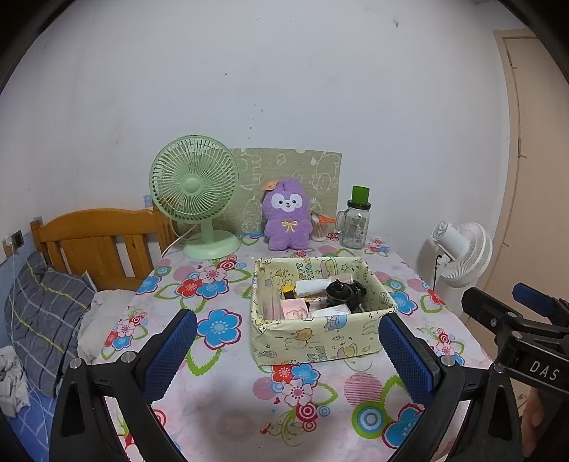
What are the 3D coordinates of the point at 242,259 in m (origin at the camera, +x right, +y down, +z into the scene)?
(-0.118, 0.030, 0.576)

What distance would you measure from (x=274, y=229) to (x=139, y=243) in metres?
0.511

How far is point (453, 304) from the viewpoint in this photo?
1.118 meters

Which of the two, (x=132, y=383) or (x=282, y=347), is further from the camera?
(x=282, y=347)

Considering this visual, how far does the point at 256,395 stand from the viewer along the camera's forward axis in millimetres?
241

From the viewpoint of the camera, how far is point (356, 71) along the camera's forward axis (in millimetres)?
529

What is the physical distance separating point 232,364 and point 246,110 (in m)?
0.665

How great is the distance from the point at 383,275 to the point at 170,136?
2.487 feet

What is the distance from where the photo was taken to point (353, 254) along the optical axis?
2.032 feet

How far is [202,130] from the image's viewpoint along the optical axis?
0.580 meters

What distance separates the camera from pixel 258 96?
21.82 inches

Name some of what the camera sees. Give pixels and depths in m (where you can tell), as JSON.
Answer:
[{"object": "purple plush bunny", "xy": [286, 219], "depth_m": 0.613}, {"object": "small cup", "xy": [320, 229], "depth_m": 0.683}, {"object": "green desk fan", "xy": [195, 193], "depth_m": 0.449}, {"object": "yellow cartoon-print box", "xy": [320, 309]}, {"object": "green lid", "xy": [360, 195], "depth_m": 0.595}]

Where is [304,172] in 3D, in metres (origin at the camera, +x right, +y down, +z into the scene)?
(0.059, -0.249, 0.683)

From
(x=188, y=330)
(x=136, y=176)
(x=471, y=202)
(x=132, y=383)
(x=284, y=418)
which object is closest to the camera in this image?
(x=132, y=383)

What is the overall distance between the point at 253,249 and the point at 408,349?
22.91 inches

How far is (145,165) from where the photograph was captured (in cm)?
59.1

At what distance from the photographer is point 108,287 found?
736 mm

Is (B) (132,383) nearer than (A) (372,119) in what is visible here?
Yes
